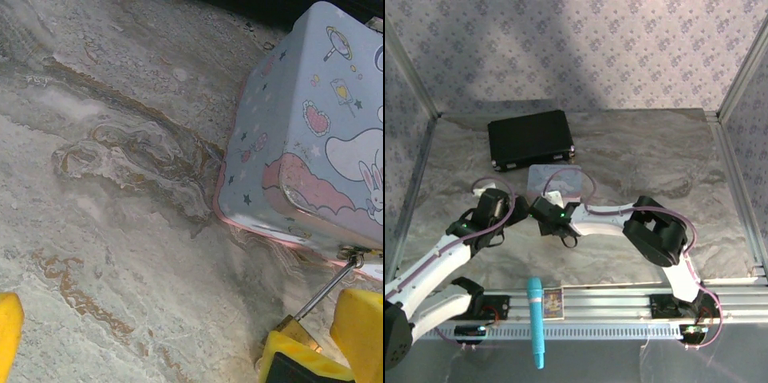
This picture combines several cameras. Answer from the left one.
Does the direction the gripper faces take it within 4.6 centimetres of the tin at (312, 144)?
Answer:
No.
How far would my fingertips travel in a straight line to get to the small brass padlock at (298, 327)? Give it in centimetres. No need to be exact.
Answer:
Approx. 14 centimetres.
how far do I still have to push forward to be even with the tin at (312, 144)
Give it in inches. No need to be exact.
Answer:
Approx. 3 inches.
